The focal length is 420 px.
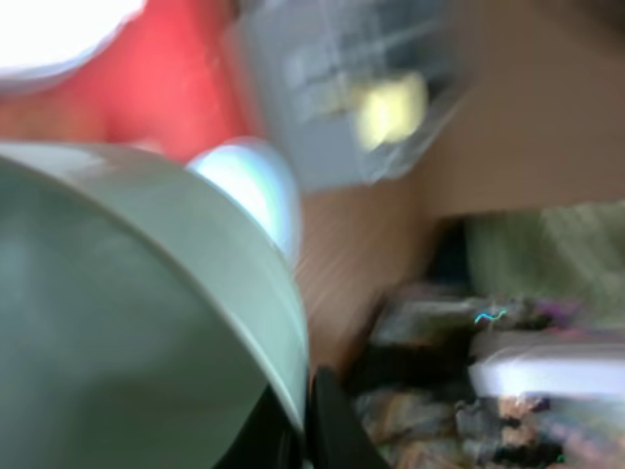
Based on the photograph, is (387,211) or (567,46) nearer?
(387,211)

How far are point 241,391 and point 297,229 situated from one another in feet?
0.970

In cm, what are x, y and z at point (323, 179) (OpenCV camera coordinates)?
(1.0, -5.3, 40.7)

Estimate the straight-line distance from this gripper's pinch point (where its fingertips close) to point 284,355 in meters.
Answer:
0.023

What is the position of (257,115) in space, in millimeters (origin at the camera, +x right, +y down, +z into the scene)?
(-48, -102, 362)

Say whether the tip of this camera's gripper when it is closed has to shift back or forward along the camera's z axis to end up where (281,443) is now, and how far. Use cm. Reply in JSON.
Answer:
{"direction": "back", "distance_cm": 3.4}

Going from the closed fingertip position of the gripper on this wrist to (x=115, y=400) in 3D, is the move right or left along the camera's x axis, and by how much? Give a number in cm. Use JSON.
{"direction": "left", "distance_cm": 6.0}

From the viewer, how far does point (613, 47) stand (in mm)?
680

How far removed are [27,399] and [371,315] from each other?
1.592ft

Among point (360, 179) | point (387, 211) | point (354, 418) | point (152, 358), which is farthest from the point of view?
point (387, 211)

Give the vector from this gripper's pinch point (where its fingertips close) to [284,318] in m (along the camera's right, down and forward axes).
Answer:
(-0.004, -0.017, -0.011)

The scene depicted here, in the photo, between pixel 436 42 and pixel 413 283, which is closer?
pixel 436 42

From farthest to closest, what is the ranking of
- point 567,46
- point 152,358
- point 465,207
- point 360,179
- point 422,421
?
1. point 465,207
2. point 567,46
3. point 422,421
4. point 360,179
5. point 152,358

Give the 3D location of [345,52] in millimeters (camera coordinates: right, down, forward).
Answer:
(28, -152, 352)

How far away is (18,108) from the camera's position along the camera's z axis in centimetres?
20.3

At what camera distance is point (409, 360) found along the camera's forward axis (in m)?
0.524

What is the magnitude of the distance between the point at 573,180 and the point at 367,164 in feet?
2.038

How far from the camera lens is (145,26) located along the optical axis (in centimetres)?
26.5

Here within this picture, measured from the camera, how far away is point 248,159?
338 millimetres

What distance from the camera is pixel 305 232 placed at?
16.90 inches

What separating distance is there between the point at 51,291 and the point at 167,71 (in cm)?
19.9

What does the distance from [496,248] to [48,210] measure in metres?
0.979

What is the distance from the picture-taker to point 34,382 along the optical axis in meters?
0.123

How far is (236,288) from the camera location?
0.241ft

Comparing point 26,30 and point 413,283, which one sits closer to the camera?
point 26,30

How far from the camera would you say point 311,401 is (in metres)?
0.079
